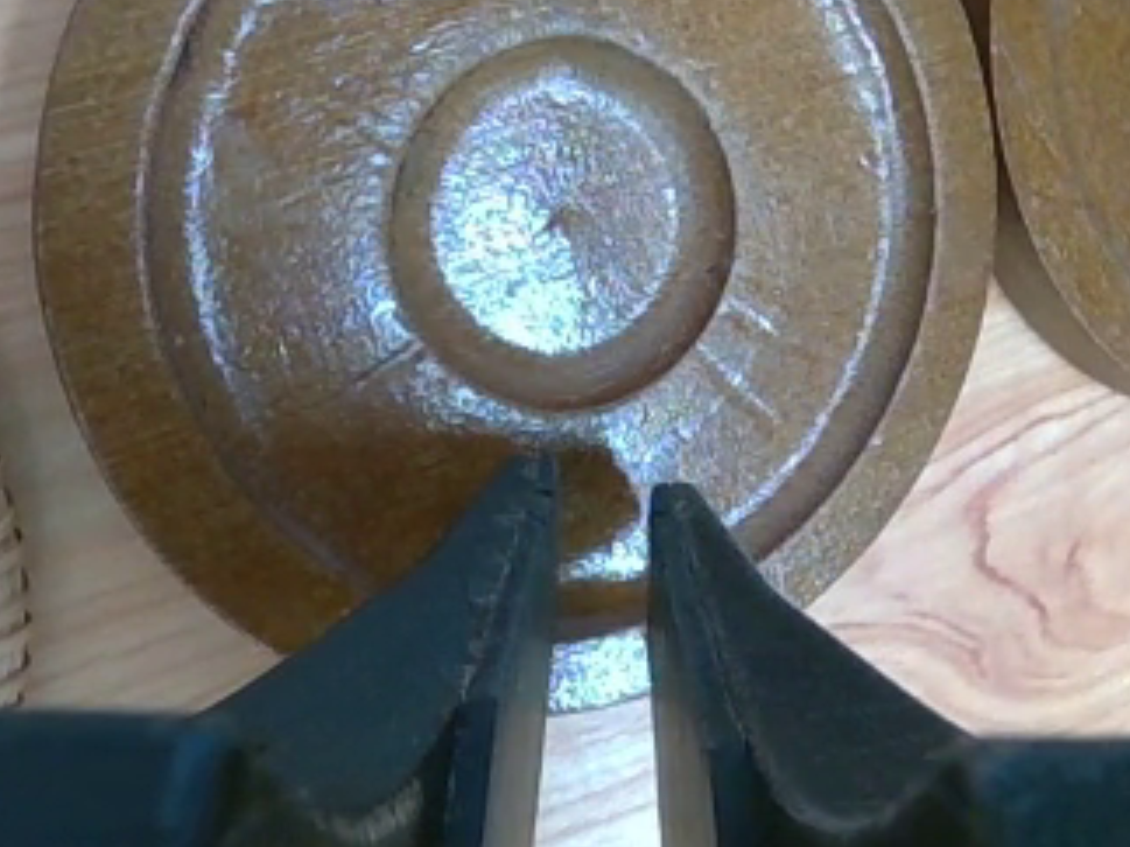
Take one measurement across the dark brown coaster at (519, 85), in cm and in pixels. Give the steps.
Real size ≈ 10.7 cm
Edge pixels: (41, 187), (988, 143)
Apparent size = √((988 − 41)² + (187 − 143)²) = 948 px
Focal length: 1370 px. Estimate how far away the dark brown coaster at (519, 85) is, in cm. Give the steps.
Distance from the camera = focal length × real size ÷ apparent size = 1370 × 10.7 ÷ 948 = 15.5 cm
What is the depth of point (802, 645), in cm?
9.4
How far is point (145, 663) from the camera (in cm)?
14.6
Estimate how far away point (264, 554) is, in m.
0.139
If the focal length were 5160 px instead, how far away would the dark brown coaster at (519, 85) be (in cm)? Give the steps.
Distance from the camera = focal length × real size ÷ apparent size = 5160 × 10.7 ÷ 948 = 58.2 cm
